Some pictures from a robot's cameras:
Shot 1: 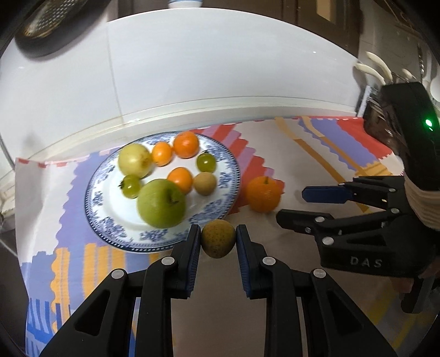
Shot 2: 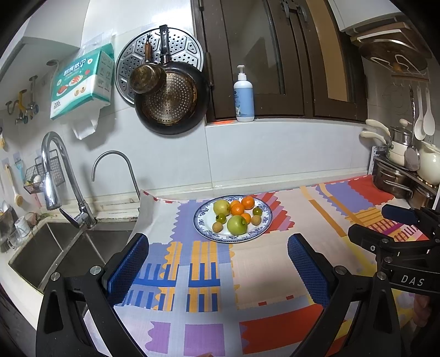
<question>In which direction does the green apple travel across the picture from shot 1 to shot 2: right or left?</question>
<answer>Right</answer>
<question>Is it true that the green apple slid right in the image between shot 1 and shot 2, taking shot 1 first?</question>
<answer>Yes</answer>
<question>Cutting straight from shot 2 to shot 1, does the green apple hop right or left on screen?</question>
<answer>Left</answer>
